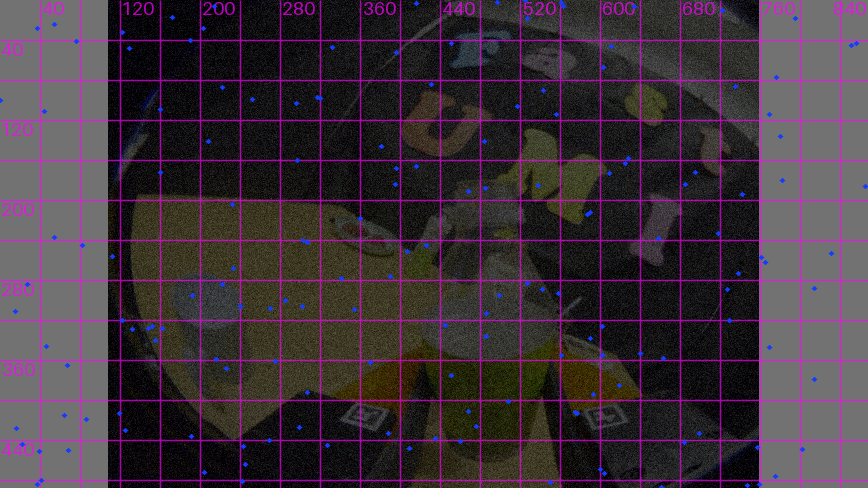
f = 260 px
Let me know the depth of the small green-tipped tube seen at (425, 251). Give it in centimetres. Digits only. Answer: 64.0
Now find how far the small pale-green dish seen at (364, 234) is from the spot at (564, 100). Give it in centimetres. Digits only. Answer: 92.0
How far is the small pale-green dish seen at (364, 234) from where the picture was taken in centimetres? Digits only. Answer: 77.1
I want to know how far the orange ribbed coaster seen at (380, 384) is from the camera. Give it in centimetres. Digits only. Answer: 10.0
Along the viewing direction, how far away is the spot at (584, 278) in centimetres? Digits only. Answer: 73.3
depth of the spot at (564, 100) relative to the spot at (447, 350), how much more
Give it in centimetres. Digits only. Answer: 63.8
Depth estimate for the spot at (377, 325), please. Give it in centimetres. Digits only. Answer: 39.6
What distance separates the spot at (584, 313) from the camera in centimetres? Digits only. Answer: 73.4
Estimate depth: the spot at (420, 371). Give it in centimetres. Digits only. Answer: 11.5
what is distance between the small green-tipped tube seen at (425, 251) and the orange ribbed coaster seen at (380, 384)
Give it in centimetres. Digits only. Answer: 54.3
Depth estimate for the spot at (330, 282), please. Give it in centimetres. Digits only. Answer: 46.1
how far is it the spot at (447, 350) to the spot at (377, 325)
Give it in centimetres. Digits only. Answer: 33.5
